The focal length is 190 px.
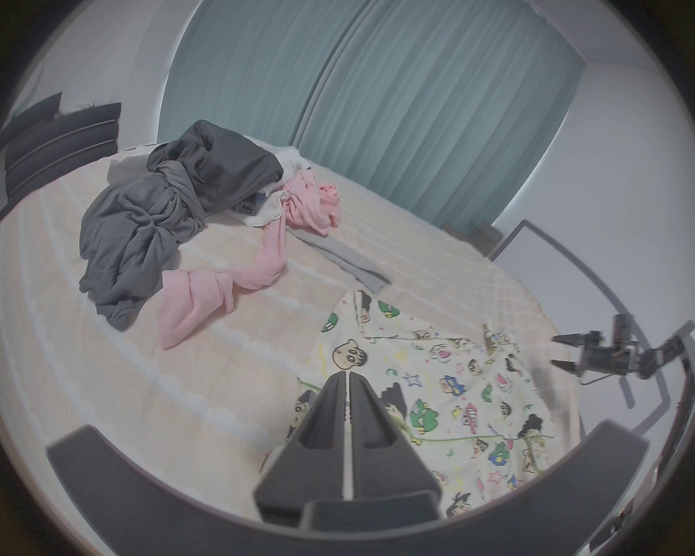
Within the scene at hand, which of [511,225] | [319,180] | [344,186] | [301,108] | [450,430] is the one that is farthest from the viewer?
[511,225]

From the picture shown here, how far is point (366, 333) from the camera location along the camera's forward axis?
25.5 centimetres

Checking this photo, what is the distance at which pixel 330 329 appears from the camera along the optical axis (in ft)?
0.755

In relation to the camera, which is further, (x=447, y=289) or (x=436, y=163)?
(x=436, y=163)

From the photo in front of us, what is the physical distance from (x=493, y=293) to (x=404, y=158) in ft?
3.526

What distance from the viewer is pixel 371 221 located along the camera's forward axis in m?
0.636

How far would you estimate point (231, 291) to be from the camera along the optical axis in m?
0.181

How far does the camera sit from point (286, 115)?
104.1cm

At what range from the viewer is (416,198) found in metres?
1.340

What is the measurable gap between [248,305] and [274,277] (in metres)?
0.052

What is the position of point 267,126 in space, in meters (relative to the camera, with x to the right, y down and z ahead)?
(-0.584, -1.119, 1.090)

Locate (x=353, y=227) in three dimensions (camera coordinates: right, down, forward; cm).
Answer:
(2.0, -14.2, 52.1)

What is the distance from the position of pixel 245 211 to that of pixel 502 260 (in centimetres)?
156.5

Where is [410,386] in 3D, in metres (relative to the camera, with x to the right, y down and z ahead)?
(0.081, 0.137, 0.208)

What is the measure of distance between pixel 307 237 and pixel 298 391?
0.276m

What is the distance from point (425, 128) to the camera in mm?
1019

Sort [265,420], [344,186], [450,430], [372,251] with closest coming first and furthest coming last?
[265,420] → [450,430] → [372,251] → [344,186]

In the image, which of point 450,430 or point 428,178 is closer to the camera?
point 450,430

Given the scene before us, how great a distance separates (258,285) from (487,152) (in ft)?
5.750

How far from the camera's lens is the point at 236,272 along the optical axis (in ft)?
0.641

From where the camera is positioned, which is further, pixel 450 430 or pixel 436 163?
pixel 436 163

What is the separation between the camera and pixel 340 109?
101.0 cm

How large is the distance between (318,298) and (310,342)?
74mm
